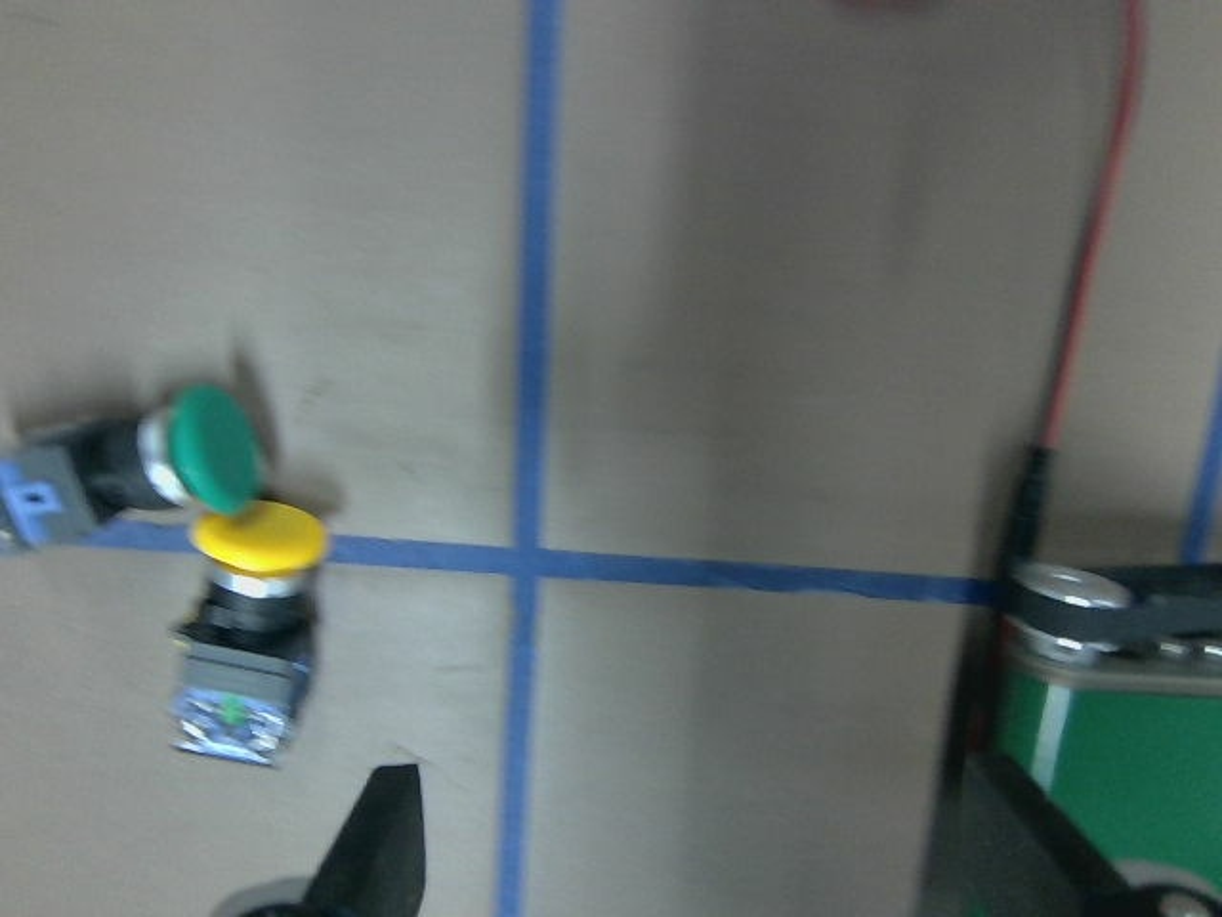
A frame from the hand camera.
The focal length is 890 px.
What's the actual width across the yellow button?

2.3 cm

